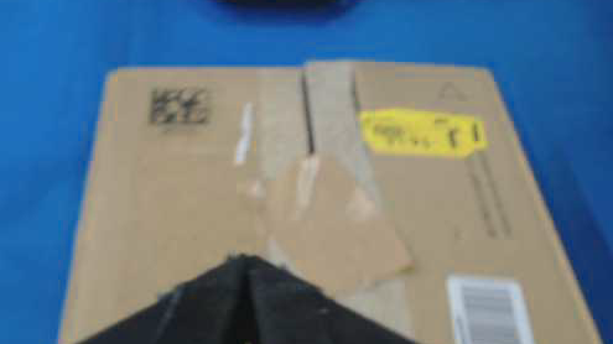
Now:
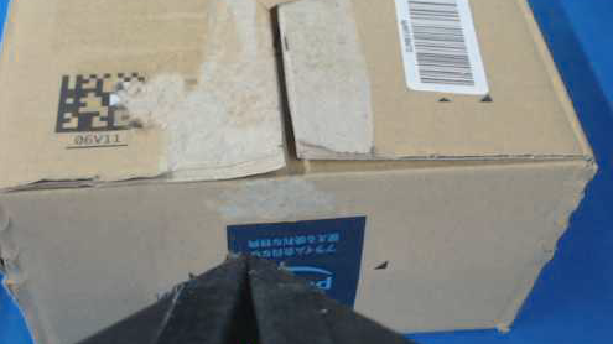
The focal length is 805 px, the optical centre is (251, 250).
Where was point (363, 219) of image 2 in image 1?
out of view
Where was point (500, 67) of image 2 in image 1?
out of view
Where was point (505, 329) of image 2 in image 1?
out of view
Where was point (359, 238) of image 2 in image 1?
out of view
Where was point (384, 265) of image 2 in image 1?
out of view
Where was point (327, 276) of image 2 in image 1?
out of view
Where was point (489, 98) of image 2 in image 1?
out of view
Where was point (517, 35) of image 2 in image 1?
[572, 336]
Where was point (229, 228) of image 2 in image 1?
out of view
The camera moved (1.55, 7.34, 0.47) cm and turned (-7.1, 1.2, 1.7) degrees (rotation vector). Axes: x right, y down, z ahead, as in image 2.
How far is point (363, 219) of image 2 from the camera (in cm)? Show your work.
Same point in image 1: out of view, so can't triangulate
Depth by eye ≈ 27.9 cm
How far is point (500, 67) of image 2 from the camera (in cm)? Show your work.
Same point in image 1: out of view, so can't triangulate
Depth by eye ≈ 29.4 cm
